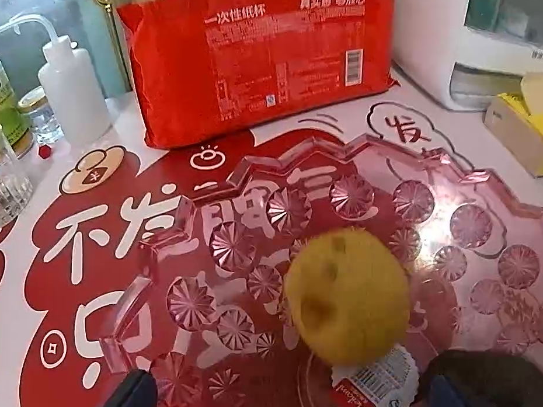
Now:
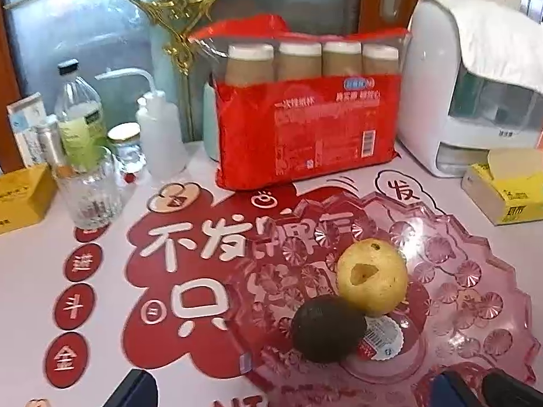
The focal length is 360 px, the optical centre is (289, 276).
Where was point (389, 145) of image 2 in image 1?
[383, 70]
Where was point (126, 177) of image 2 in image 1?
[41, 151]
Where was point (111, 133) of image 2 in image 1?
[22, 101]
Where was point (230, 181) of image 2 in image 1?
[158, 137]
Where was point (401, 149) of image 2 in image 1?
[399, 75]
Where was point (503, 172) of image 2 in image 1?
[539, 106]
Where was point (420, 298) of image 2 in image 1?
[443, 304]
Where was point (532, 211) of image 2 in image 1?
out of view
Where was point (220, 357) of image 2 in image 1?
out of view
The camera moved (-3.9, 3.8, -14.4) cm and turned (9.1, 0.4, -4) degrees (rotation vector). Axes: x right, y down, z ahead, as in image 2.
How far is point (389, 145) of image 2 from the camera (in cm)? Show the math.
Match in image 1: (383, 70)
Lens distortion: too large to triangulate
Depth ≈ 52.9 cm
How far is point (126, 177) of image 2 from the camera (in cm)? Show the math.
Match in image 1: (41, 151)
Lens distortion: too large to triangulate
Depth ≈ 49.8 cm
